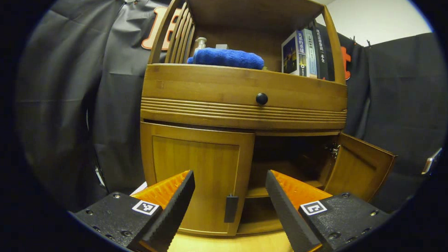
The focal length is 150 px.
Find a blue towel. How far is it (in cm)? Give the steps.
Location: (225, 57)
Opposite edges: (194, 55), (263, 61)
Apparent size = sqrt((263 - 194)^2 + (61 - 55)^2) = 69 px
Real size: about 16.9 cm
Depth = focal length * real size / apparent size = 150 * 16.9 / 69 = 36.7 cm
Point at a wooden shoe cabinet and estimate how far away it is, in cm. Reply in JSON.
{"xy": [241, 96], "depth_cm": 29.6}
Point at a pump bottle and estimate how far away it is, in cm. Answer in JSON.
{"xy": [200, 44], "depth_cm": 54.9}
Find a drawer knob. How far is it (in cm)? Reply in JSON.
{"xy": [262, 98], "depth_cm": 29.1}
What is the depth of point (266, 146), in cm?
64.1
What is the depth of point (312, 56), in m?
0.429
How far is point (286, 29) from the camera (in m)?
0.613
